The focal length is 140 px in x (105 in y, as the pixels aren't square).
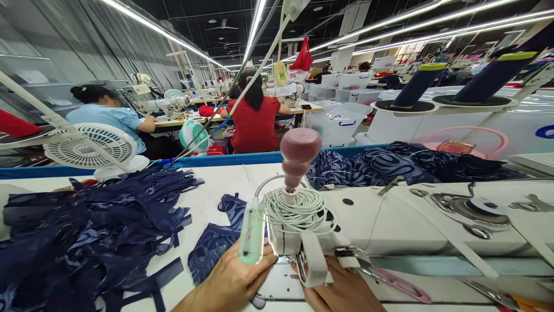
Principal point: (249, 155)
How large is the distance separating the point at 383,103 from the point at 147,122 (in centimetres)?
136.2

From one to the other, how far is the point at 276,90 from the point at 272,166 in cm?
110.0

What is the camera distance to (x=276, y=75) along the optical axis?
29.4cm

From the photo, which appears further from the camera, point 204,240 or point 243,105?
point 243,105

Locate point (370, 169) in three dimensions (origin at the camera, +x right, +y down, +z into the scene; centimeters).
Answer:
(32.5, 5.0, 36.6)

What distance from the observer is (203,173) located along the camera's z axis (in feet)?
1.76

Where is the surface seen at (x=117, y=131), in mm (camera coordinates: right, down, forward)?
(-488, -115, 507)

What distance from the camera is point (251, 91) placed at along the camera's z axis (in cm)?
85.9

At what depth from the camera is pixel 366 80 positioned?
102.20 inches

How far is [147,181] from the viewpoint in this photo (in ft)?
1.53

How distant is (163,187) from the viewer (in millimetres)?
440

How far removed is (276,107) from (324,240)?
98.9cm

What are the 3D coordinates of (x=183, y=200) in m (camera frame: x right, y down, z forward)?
(-0.204, 0.187, 0.426)

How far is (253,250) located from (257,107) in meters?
0.93

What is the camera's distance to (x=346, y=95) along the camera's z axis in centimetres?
283.8

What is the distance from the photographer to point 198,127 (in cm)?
115.8

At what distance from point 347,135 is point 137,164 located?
5.968 feet

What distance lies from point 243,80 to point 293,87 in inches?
22.33

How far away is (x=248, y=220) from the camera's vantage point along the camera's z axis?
0.567 ft
